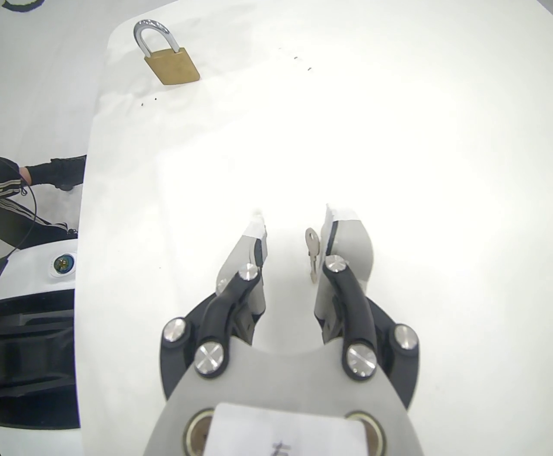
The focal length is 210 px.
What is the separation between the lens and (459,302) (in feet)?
0.414

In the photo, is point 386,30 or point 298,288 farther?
point 386,30

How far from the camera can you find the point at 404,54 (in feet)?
0.636

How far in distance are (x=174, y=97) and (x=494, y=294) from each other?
0.324m

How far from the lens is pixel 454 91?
174mm

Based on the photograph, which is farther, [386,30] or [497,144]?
[386,30]

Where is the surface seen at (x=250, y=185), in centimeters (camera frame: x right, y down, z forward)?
(-2.5, -2.6, 17.0)

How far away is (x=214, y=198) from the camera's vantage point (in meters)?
0.171

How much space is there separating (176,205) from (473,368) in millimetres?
236

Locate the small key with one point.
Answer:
(312, 250)

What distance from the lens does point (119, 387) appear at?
0.136 metres

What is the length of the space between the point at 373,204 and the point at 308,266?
0.216ft

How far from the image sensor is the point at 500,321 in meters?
0.120

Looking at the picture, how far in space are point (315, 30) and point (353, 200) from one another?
8.09 inches

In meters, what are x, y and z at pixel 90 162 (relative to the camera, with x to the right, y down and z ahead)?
(-0.206, -0.058, 0.210)

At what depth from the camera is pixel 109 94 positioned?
0.783 ft

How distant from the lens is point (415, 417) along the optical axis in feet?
0.363

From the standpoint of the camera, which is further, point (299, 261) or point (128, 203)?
point (128, 203)
